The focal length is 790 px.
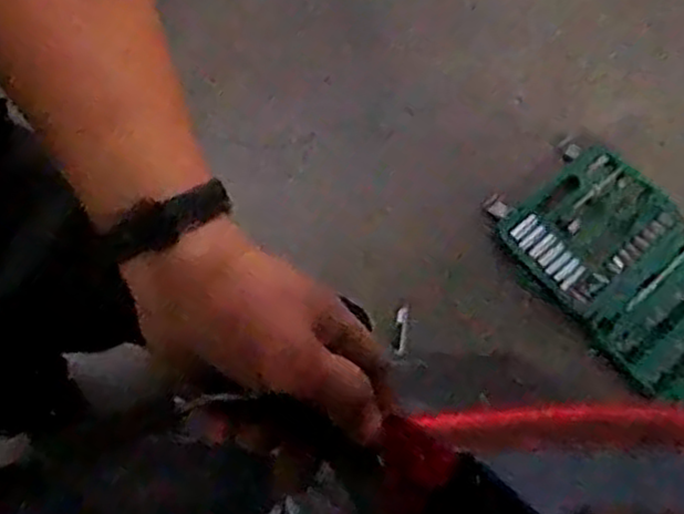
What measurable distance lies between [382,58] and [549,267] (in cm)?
44.6

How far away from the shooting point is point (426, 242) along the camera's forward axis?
1.300m

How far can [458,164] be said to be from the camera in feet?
4.311

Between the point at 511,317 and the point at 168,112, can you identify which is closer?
the point at 168,112

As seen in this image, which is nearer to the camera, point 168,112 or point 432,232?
point 168,112

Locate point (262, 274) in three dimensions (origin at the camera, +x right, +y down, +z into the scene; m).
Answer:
(-0.037, 0.008, 0.363)

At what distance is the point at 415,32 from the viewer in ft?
4.488

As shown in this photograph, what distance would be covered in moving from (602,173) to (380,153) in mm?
350

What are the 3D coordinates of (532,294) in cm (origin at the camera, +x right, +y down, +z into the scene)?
(29.2, 5.6, 126.3)

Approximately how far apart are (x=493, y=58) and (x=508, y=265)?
373mm

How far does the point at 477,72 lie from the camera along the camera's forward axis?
1358 millimetres

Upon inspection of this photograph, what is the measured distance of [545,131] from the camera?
4.374 ft

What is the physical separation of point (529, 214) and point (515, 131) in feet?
0.483

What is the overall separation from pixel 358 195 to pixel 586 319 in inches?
15.64

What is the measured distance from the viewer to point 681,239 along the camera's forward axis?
1274 millimetres

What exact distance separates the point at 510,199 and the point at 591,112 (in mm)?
288

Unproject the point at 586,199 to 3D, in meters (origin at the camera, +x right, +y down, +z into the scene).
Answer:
(0.381, -0.092, 1.288)

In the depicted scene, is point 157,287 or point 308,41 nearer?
point 157,287

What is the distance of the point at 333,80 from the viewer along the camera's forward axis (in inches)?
52.97

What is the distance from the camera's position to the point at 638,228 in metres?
1.276

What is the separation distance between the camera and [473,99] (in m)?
1.337
